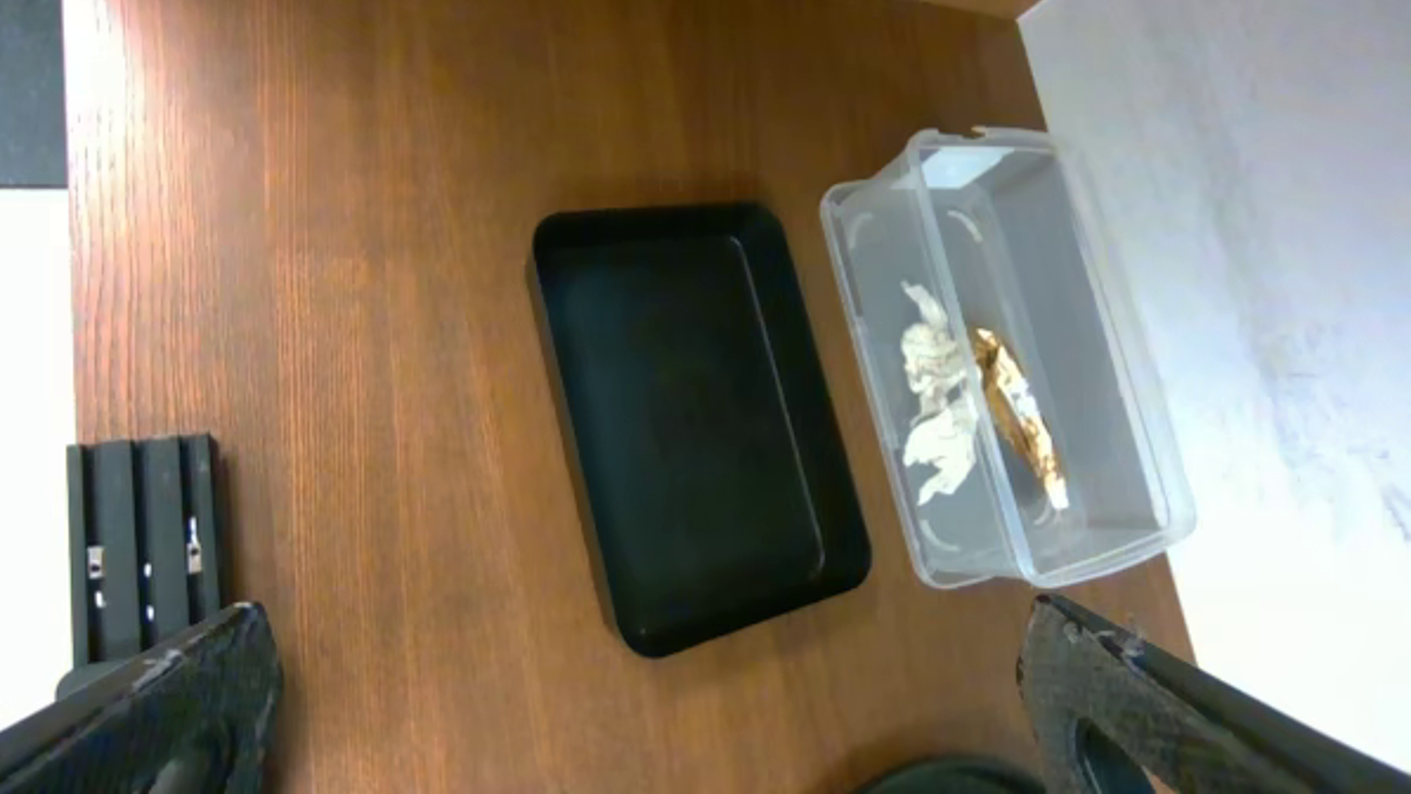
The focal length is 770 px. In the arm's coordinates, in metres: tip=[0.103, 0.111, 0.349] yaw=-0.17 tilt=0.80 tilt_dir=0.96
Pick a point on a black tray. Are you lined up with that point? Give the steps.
Black tray: pixel (698, 426)
Going straight down, the gripper lands at: (382, 582)
Offset right in the picture ≈ 0.193 m
Offset up in the picture ≈ 0.102 m
Picture right, in the arm's axes = (cos(yaw), sin(yaw)) = (cos(-0.17), sin(-0.17)) = (0.986, -0.169)
Picture up, in the arm's axes = (-sin(yaw), cos(yaw)) = (0.169, 0.986)
Move = offset right × picture right + offset up × picture up = 0.193 × (0.986, -0.169) + 0.102 × (0.169, 0.986) = (0.208, 0.068) m
Target = tip + move = (0.103, 0.111) + (0.208, 0.068) = (0.311, 0.179) m
Length of the move = √(0.208² + 0.068²) = 0.219 m
Lined up (within 0.02 m)? 0.219 ≥ 0.02, so no
